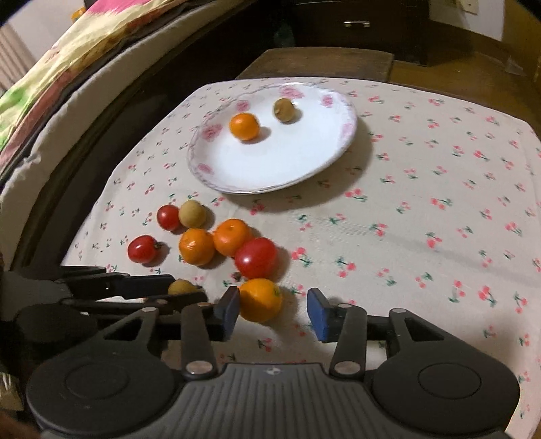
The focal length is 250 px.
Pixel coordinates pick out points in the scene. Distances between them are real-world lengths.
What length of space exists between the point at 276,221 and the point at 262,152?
0.298 feet

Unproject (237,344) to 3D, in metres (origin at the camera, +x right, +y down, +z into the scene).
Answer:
(-0.028, 0.087, 0.187)

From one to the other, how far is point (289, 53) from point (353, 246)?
44.2cm

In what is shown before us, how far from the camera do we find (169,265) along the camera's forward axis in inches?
9.40

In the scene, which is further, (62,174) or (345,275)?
(62,174)

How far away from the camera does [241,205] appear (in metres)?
0.248

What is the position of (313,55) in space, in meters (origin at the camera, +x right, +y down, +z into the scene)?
(0.080, -0.347, 0.391)

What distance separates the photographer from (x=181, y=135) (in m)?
0.347

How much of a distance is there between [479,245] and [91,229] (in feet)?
1.484

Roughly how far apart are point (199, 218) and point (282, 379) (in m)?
0.205

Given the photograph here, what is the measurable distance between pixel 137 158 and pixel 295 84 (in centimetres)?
26.2

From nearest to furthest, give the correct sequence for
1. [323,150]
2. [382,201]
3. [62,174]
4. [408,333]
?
[408,333]
[382,201]
[323,150]
[62,174]

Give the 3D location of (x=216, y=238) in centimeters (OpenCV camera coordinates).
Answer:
(-4.7, 0.2, 21.2)

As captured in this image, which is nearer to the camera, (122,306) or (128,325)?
(128,325)

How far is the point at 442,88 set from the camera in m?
0.609

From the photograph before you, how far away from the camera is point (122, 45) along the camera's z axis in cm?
31.3

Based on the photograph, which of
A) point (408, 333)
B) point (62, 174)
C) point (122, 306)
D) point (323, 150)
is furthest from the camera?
point (62, 174)

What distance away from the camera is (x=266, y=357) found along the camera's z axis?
0.176 m

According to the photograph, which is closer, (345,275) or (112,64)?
(345,275)

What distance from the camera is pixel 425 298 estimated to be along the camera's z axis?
160 mm

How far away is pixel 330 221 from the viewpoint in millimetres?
213

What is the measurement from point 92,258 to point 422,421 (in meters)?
0.362

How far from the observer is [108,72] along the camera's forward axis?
0.975 feet
